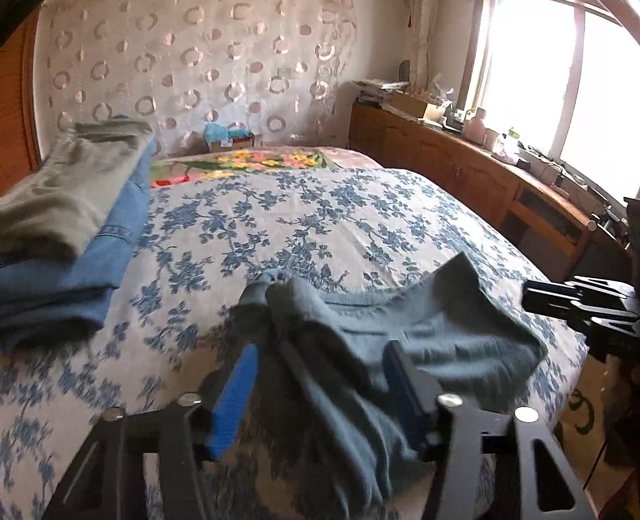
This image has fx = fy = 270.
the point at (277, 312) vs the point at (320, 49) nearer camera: the point at (277, 312)
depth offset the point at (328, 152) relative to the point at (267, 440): 4 feet
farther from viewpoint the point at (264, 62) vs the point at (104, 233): the point at (264, 62)
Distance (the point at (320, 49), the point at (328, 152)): 3 feet
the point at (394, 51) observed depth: 6 feet
